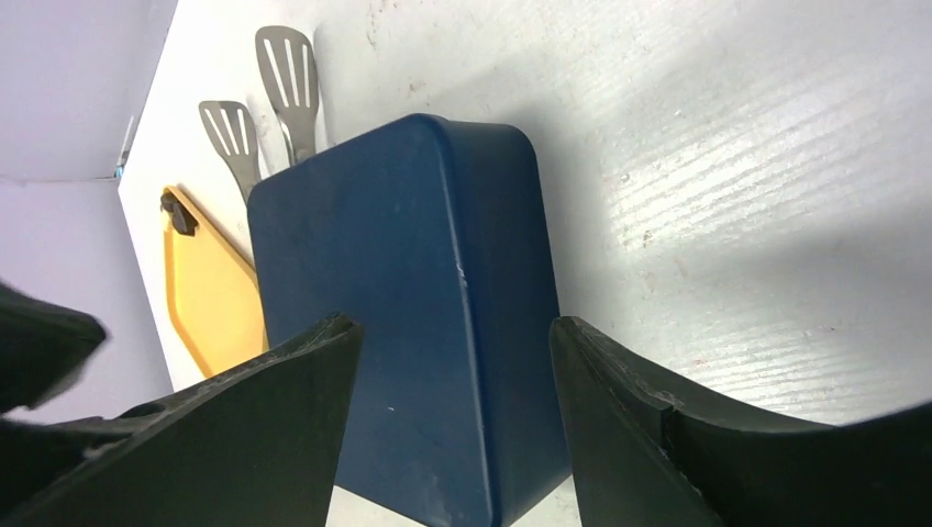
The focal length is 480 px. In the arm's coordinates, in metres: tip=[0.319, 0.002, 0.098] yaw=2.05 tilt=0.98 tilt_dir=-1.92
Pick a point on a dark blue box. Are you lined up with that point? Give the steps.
Dark blue box: pixel (399, 225)
Where the gripper would land if lowered straight down: (598, 273)
Offset right in the image ≈ -0.060 m
Offset up in the image ≈ 0.022 m
Image right, in the arm's axes = (cos(yaw), sin(yaw)) = (cos(2.05), sin(2.05)) = (-0.461, 0.887)
Image up, in the arm's axes = (-sin(yaw), cos(yaw)) = (-0.887, -0.461)
Move = offset right * image right + offset up * image up = -0.060 * (-0.461, 0.887) + 0.022 * (-0.887, -0.461) = (0.008, -0.063) m
Target = tip + move = (0.319, 0.002) + (0.008, -0.063) = (0.327, -0.061) m
Length of the move = sqrt(0.008^2 + (-0.063)^2) = 0.064 m
Lined up (within 0.02 m)? 0.064 >= 0.02, so no
